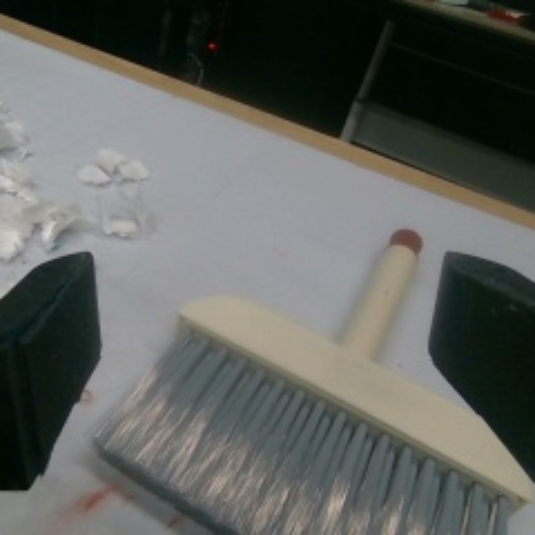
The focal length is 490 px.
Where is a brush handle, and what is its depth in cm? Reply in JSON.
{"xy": [366, 328], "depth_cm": 26.8}
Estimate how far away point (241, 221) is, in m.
0.338
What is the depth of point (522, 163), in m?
1.534
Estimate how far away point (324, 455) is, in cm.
19.1
